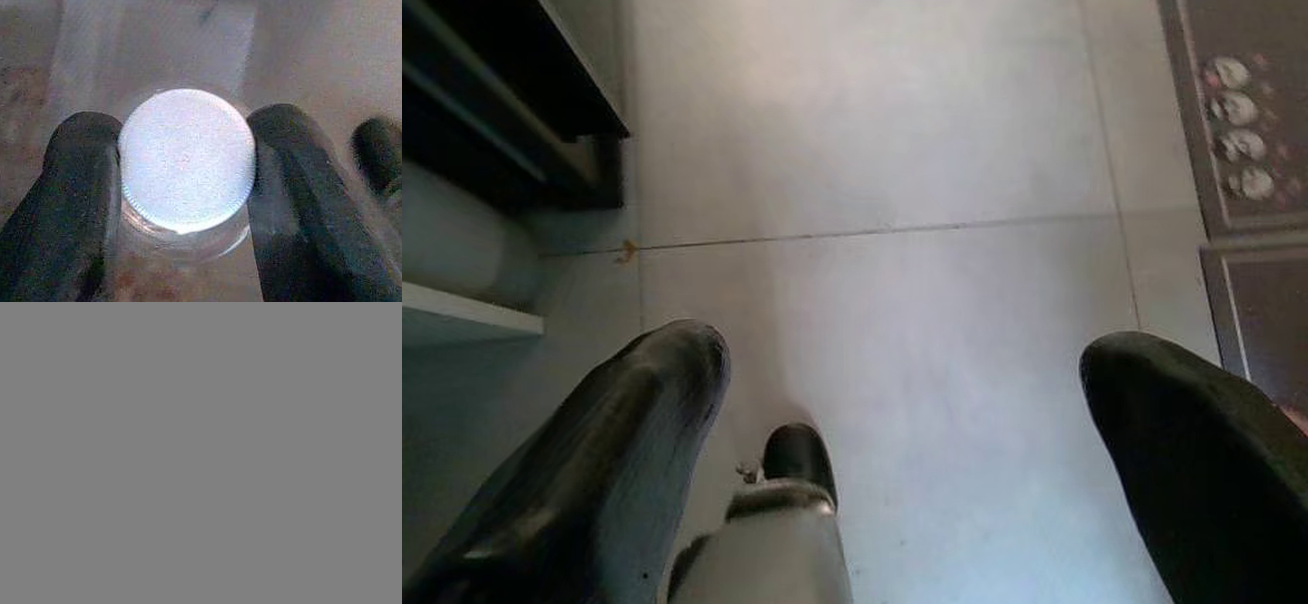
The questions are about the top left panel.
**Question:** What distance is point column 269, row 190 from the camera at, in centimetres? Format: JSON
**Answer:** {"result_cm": 8.6}

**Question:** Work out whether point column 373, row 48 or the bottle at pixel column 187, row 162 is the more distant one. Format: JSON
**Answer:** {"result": "point column 373, row 48"}

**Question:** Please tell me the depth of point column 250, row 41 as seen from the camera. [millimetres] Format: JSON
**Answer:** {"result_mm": 624}

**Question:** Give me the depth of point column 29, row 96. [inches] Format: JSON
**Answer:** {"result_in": 29.4}

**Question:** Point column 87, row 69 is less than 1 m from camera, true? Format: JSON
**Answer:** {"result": true}

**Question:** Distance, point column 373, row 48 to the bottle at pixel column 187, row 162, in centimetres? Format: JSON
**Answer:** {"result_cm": 56.4}

